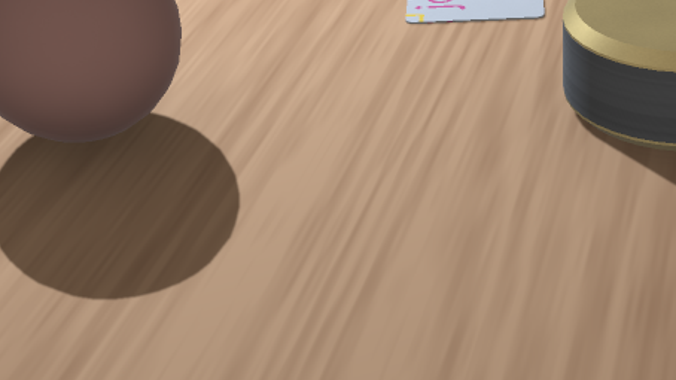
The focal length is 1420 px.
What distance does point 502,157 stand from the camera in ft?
1.493

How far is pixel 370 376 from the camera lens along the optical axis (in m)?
0.364

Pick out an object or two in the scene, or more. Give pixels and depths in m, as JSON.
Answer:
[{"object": "ball", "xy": [70, 33], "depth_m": 0.444}]

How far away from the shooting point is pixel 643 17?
1.490ft

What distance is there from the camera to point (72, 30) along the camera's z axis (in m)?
0.444

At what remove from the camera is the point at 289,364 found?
1.221 ft

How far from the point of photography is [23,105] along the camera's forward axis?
0.457 metres

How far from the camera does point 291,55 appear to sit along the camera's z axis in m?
0.535
